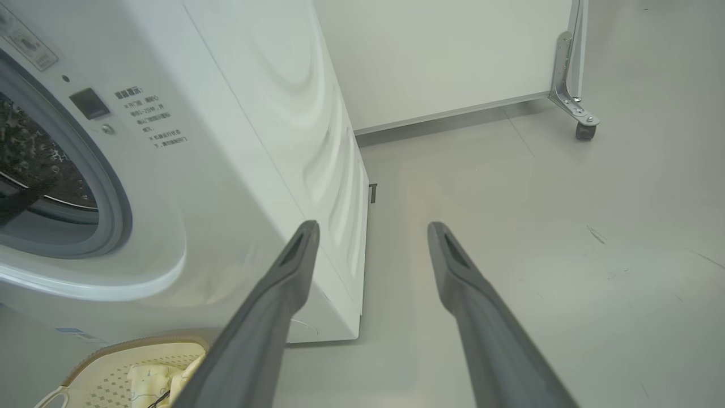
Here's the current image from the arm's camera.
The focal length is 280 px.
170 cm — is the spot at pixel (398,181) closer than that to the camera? Yes.
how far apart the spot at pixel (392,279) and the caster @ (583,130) 595 mm.
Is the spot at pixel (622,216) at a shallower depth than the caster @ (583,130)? Yes.
